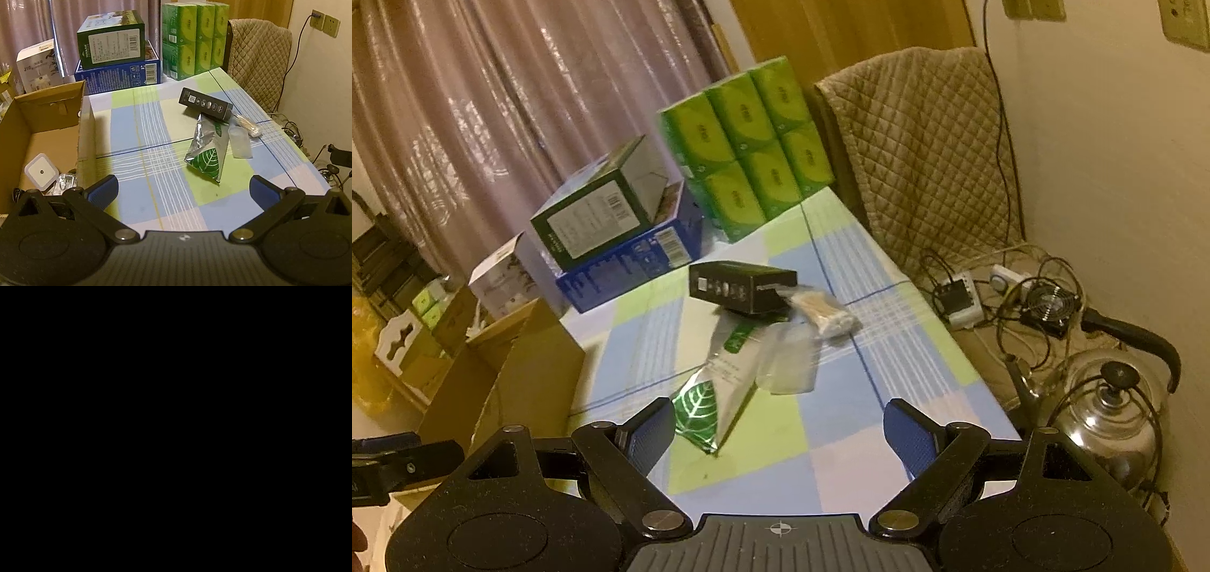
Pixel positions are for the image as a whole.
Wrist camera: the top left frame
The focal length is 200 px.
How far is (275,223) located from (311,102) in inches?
41.50

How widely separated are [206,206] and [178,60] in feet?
1.567

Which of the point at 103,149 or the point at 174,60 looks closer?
the point at 103,149

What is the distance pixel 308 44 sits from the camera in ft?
2.443

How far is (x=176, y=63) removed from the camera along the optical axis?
0.635 meters

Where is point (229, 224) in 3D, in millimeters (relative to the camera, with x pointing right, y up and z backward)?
(95, -150, -336)

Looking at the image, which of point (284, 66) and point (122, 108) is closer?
point (122, 108)

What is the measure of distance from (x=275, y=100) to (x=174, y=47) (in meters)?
0.737

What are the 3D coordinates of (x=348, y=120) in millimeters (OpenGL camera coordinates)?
(778, 85, -651)

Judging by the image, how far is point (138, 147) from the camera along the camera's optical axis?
467 mm

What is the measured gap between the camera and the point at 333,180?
1.829 ft

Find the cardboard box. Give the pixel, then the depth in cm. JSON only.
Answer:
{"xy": [42, 130], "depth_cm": 47.5}

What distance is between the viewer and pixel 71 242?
0.053m

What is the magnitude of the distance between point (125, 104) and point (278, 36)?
814mm

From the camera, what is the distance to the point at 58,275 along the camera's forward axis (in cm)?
3.9

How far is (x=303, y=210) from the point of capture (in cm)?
7.6

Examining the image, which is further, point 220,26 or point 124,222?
point 220,26

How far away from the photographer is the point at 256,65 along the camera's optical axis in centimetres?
86.8
